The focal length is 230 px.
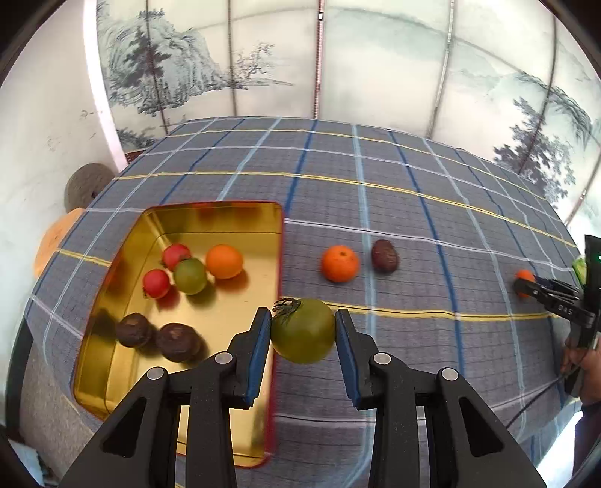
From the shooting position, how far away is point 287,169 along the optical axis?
37.5cm

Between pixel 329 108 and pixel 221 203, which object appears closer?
pixel 221 203

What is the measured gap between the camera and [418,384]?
6.3cm

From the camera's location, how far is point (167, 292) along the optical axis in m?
0.22

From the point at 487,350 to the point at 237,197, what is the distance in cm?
38.2

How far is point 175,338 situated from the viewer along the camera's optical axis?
0.16m

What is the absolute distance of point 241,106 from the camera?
0.97 m

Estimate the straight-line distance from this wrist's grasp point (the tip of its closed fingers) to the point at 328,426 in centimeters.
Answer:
10.4

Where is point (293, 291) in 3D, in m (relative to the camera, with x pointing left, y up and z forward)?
(0.008, -0.037, 0.225)

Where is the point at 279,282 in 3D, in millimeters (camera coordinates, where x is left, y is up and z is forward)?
(17, -21, 175)

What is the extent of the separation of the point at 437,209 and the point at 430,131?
2.366 feet

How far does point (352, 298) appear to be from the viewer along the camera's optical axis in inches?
8.70

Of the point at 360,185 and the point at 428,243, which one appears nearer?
the point at 428,243

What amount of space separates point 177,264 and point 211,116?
119.9cm

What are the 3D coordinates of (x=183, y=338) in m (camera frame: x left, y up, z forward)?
(0.098, -0.070, 0.164)

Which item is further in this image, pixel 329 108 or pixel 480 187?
pixel 329 108

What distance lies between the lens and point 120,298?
0.613 ft

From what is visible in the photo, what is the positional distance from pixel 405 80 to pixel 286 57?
490 mm

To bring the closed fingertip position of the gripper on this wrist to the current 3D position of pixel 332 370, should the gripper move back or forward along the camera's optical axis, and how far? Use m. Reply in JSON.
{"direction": "forward", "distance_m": 0.045}

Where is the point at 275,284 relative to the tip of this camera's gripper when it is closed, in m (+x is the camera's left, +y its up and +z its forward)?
(0.026, 0.004, 0.099)

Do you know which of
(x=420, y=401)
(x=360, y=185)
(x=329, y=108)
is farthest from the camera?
(x=329, y=108)

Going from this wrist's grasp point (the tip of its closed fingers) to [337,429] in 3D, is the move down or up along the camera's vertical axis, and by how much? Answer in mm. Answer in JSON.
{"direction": "down", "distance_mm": 103}

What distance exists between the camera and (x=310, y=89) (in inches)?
30.10

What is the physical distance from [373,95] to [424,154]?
0.47 meters

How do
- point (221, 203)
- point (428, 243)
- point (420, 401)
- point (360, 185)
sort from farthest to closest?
point (360, 185), point (428, 243), point (221, 203), point (420, 401)

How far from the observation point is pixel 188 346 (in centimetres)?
16.2

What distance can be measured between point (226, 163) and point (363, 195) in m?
0.25
